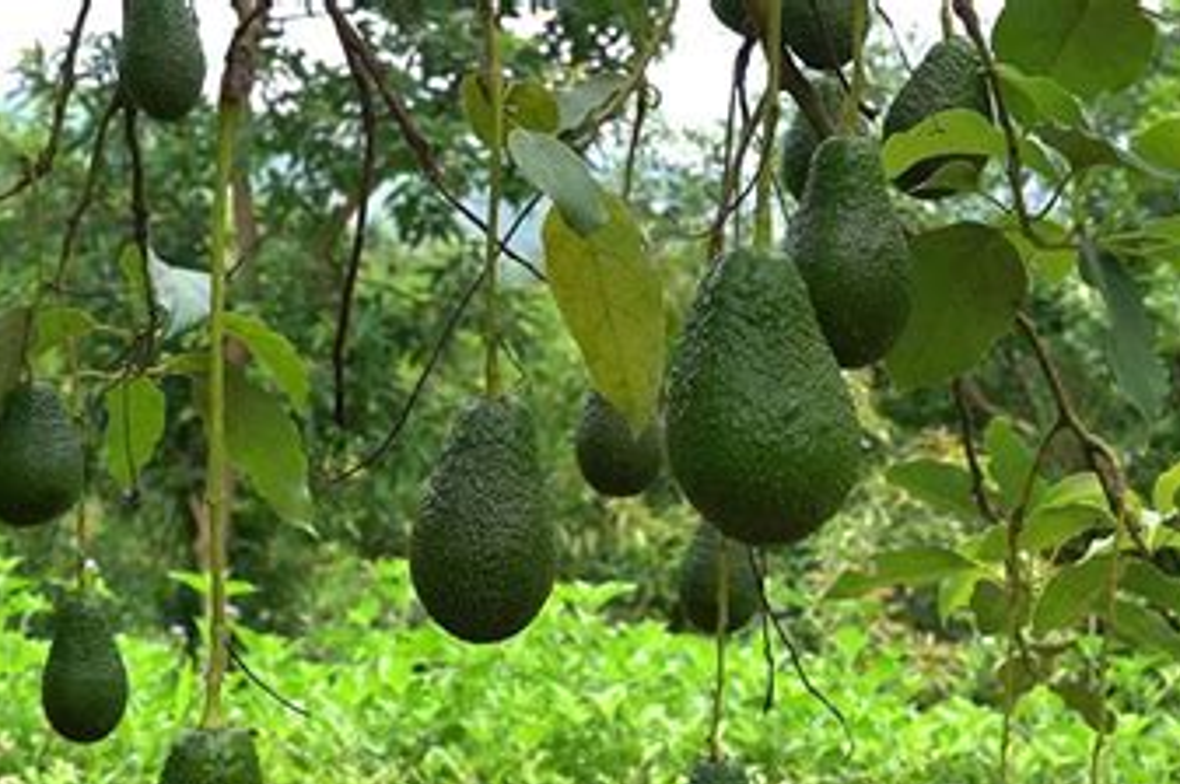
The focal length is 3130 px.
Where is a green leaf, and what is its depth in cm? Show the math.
Pixel: (611, 306)
Endpoints: (558, 211), (646, 425)
Size in the image = √((646 − 558)² + (425 − 211)²) = 231 px
Real size ≈ 10.1 cm
Depth = focal length × real size / size in the image = 3130 × 10.1 / 231 = 136.9 cm
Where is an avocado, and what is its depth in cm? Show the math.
Pixel: (758, 404)
Endpoints: (744, 250), (775, 540)
Size in the image = √((775 − 744)² + (540 − 250)²) = 292 px
Real size ≈ 11.0 cm
Depth = focal length × real size / size in the image = 3130 × 11.0 / 292 = 117.9 cm
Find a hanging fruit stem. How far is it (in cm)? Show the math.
Pixel: (215, 425)
Endpoints: (215, 726), (222, 103)
Size in the image = √((222 − 215)² + (726 − 103)²) = 623 px
Real size ≈ 24.8 cm
Depth = focal length × real size / size in the image = 3130 × 24.8 / 623 = 124.6 cm
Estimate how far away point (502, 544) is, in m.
1.316
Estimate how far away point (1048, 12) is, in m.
1.517
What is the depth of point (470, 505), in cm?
132.4
